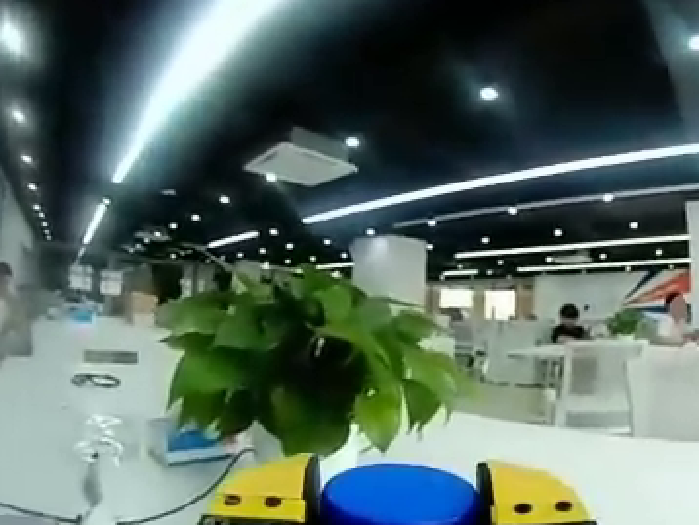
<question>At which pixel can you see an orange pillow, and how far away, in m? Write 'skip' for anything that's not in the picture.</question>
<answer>skip</answer>
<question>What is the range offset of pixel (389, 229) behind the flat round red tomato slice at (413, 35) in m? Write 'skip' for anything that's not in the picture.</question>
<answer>skip</answer>
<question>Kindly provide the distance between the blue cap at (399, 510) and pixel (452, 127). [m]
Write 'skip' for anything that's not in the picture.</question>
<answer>Around 3.60m</answer>
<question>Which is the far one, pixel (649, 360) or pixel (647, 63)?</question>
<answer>Pixel (647, 63)</answer>
